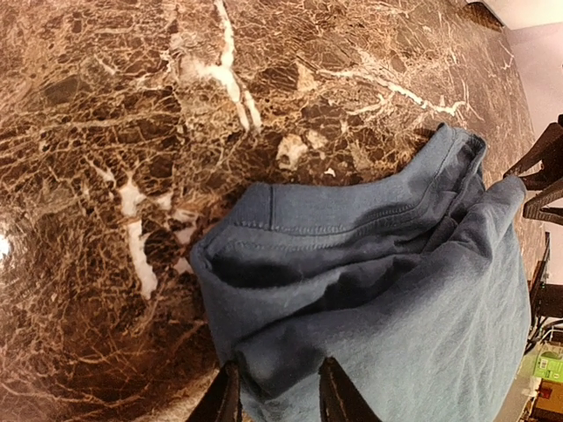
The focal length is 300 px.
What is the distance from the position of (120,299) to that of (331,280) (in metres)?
0.08

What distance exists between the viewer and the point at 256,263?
0.10 meters

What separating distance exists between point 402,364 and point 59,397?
0.14 metres

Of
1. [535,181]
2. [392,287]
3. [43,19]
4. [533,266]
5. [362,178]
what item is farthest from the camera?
[533,266]

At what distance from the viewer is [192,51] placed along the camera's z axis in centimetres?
10.1

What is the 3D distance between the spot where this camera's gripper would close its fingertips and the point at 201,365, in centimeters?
3.1

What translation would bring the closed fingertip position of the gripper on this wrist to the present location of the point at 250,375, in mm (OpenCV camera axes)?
(-10, 1, -2)

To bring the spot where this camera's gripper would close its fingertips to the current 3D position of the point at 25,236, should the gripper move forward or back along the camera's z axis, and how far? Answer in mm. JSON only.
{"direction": "back", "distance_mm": 20}

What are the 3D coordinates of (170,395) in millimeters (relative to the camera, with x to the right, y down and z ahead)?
(-39, 68, 94)

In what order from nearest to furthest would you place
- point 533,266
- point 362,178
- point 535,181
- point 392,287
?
point 392,287 < point 362,178 < point 535,181 < point 533,266

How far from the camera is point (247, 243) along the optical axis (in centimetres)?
10.1

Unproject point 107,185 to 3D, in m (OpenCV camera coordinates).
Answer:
(-0.053, -0.008, 0.087)

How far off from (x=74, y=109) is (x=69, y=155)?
0.051 feet

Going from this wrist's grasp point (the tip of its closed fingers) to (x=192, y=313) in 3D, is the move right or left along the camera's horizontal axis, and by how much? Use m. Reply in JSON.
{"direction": "left", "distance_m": 0.032}

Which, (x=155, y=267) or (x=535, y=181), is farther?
(x=535, y=181)

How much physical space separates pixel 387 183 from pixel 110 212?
0.12 m

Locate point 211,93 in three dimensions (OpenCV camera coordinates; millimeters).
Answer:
(-23, -44, 106)

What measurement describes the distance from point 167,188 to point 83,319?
5.3 cm

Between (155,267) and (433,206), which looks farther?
(433,206)

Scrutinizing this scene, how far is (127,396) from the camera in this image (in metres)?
0.09

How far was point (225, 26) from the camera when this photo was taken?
0.11 metres

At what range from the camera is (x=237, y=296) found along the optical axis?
92 mm

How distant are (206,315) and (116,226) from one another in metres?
0.04

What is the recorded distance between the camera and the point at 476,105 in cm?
24.2

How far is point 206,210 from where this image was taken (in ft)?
0.34

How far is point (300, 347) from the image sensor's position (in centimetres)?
9.2
